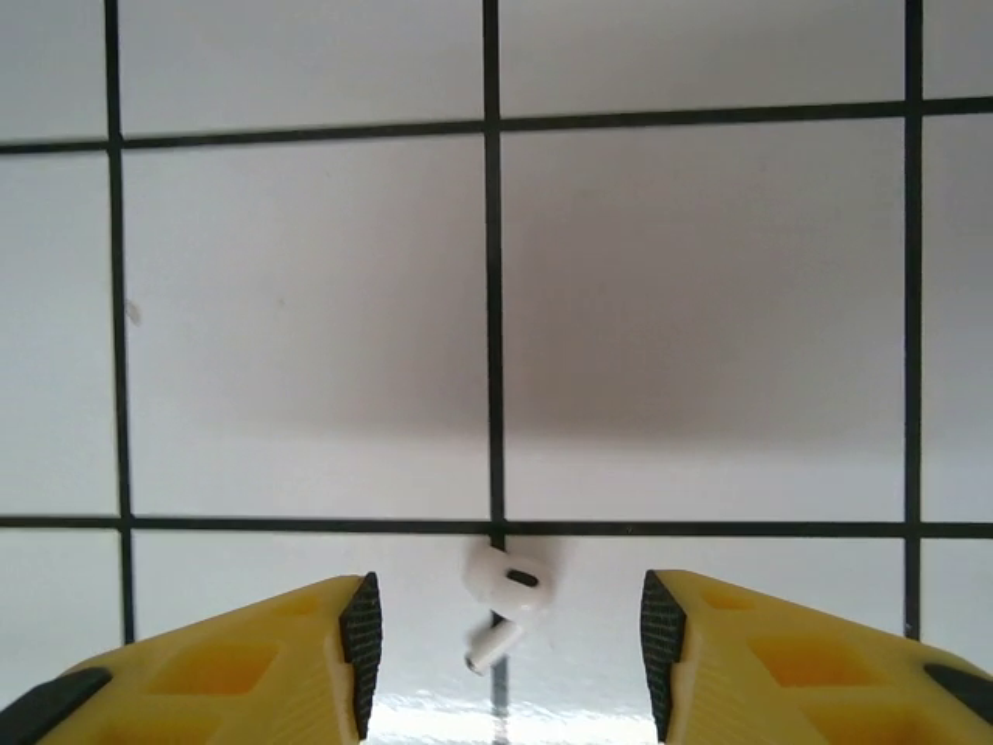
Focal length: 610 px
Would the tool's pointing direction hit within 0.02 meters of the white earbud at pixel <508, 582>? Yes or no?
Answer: No
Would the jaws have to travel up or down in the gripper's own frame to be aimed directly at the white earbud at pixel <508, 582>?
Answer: For pointing at the white earbud at pixel <508, 582>, the required vertical shift in the gripper's frame is down.
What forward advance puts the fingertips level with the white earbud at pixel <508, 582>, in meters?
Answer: Projected onto the approach axis, the distance from the fingertips to the white earbud at pixel <508, 582> comes to 0.045 meters.
